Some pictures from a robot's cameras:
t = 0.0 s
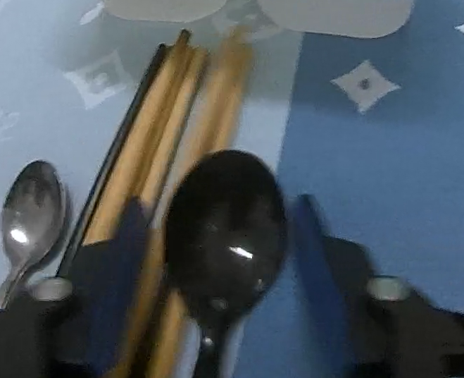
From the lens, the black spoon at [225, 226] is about 5 inches away.
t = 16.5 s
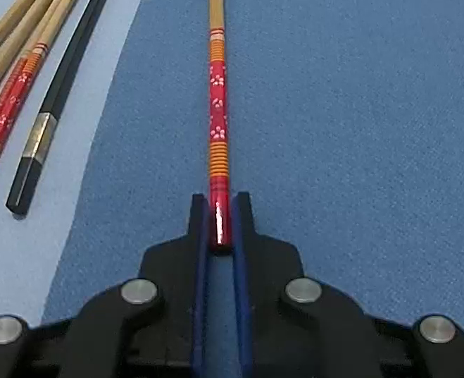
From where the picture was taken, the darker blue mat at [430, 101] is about 6 inches away.
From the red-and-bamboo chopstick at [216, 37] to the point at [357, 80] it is 2 inches.
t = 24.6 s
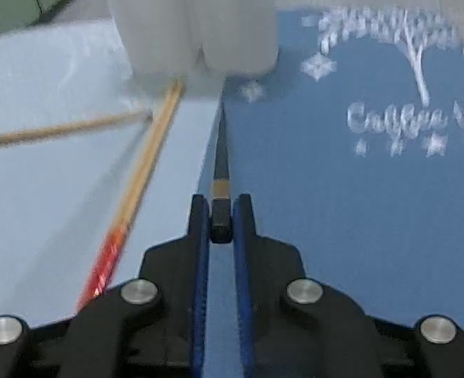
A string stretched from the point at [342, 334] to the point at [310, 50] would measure 14 inches.
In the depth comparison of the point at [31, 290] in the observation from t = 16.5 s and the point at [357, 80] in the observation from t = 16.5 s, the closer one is the point at [31, 290] in the observation from t = 16.5 s.
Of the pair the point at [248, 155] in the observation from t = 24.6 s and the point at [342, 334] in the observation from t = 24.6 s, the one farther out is the point at [248, 155] in the observation from t = 24.6 s.
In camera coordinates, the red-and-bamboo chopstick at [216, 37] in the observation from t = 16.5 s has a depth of 6 inches.
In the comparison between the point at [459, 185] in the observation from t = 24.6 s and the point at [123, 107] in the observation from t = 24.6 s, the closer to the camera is the point at [459, 185] in the observation from t = 24.6 s.
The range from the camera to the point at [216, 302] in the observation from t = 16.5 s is 5 inches.
